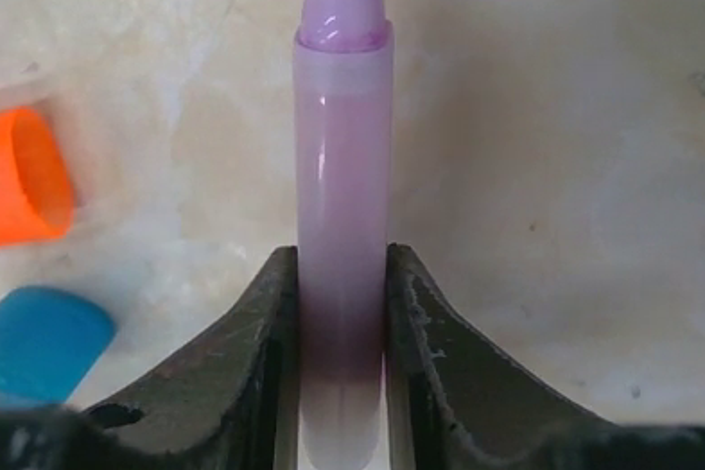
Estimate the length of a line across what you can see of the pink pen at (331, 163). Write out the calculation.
Physical size ≈ 1.4 cm
Edge pixels: (296, 163), (390, 163)
Size in the image = 390 - 296 = 94 px
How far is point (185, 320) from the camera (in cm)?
16.8
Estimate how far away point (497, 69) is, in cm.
14.5
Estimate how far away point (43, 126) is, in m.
0.156
